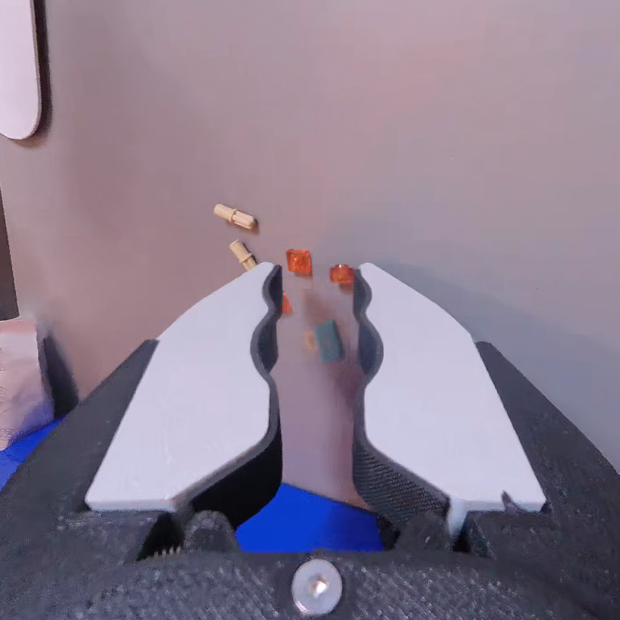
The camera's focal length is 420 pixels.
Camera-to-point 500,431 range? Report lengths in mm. Estimated at 74 millimeters.
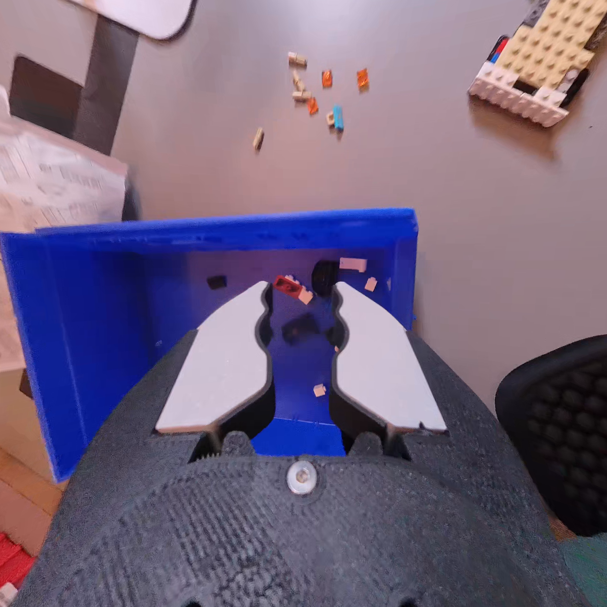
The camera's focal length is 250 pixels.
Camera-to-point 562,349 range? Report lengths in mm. Estimated at 210 millimeters.
